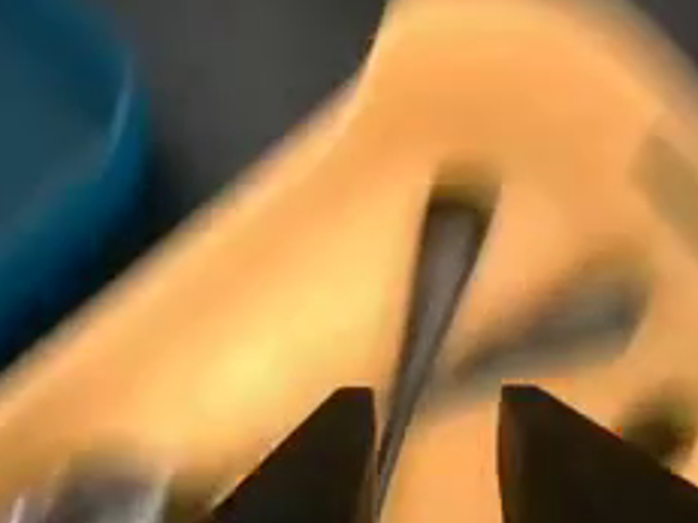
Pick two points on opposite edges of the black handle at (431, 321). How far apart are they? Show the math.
Real span ≈ 7.1 cm
Edge pixels: (395, 469), (466, 185)
Apparent span = √((466 - 395)² + (469 - 185)²) = 293 px
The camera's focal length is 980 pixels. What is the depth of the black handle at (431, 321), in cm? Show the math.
Depth = focal length × real span / apparent span = 980 × 7.1 / 293 = 23.7 cm
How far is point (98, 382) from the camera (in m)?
0.222
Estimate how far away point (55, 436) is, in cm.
22.6
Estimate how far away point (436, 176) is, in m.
0.234
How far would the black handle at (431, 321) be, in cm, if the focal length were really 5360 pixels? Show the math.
Depth = focal length × real span / apparent span = 5360 × 7.1 / 293 = 129.9 cm
